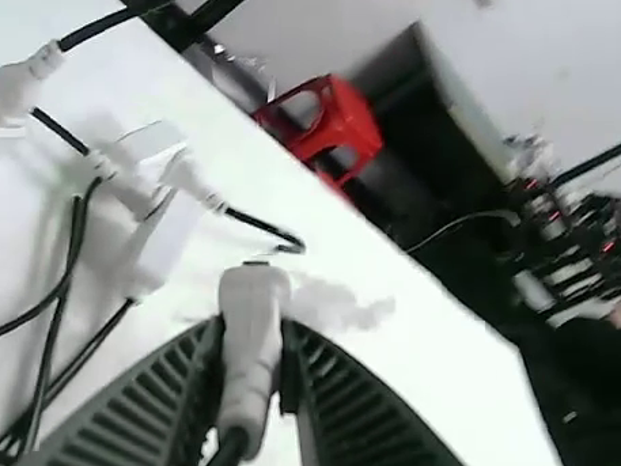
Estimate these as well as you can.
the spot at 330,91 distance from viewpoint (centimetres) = 199
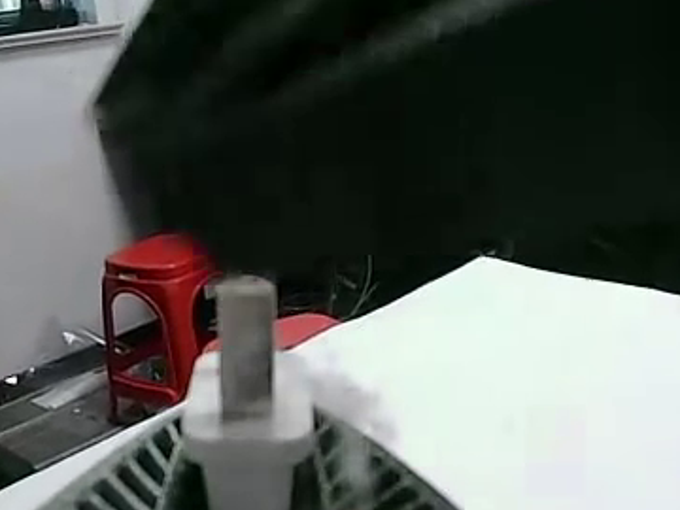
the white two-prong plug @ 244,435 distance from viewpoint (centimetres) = 11
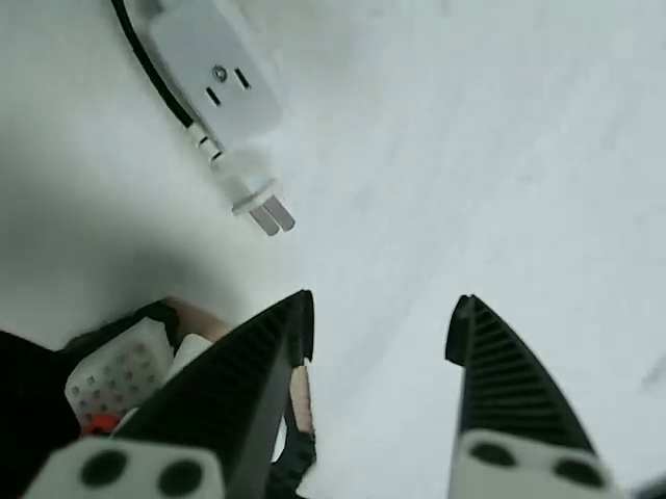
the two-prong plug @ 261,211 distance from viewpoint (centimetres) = 18
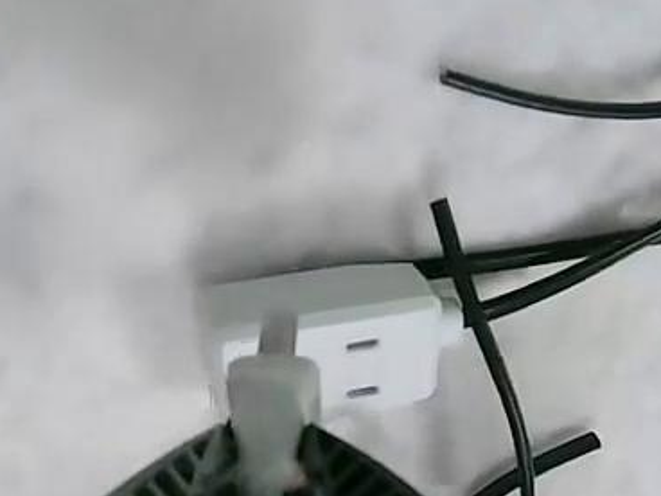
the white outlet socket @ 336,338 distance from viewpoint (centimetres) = 17
